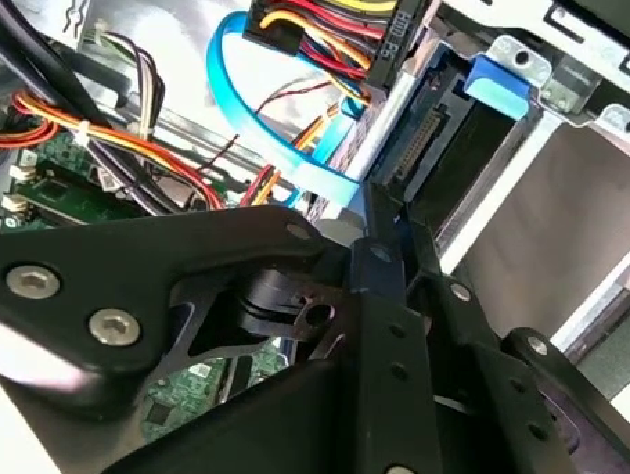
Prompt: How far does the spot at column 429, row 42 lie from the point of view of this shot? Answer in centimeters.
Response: 15.0

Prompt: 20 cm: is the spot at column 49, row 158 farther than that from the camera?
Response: Yep.

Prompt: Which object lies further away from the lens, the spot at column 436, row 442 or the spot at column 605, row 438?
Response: spot at column 605, row 438

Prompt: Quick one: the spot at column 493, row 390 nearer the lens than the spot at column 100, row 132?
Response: Yep.

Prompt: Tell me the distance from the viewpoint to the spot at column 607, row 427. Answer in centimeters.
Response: 9.6

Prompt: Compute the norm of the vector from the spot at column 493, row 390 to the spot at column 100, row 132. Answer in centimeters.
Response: 18.0

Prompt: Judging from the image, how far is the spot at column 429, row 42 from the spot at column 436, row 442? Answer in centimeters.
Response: 11.3

